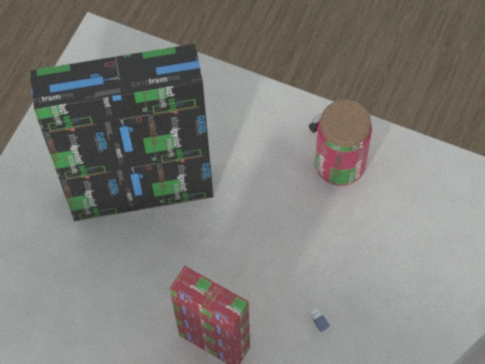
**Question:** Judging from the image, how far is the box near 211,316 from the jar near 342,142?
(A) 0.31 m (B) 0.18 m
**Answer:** (A) 0.31 m

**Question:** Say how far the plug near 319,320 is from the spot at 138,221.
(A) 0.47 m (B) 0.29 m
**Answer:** (B) 0.29 m

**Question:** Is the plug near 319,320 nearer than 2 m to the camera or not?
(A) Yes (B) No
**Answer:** (A) Yes

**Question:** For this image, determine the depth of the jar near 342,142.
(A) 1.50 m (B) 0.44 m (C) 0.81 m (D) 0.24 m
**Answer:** (A) 1.50 m

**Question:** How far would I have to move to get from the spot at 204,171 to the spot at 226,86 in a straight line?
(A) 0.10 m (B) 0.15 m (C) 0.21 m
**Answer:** (C) 0.21 m

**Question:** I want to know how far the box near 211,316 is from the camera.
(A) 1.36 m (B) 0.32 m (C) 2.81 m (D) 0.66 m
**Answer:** (A) 1.36 m

